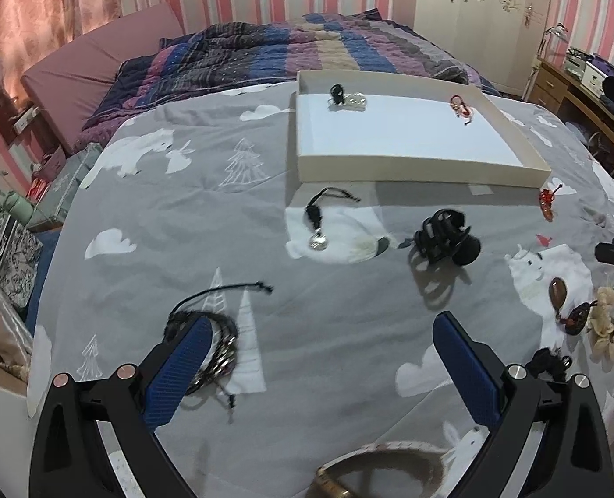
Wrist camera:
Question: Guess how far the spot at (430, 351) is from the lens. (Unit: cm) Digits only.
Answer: 17.3

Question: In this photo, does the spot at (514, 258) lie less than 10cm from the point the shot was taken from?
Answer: Nope

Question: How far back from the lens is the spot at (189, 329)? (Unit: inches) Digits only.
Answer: 3.7

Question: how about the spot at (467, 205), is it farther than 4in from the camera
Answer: Yep

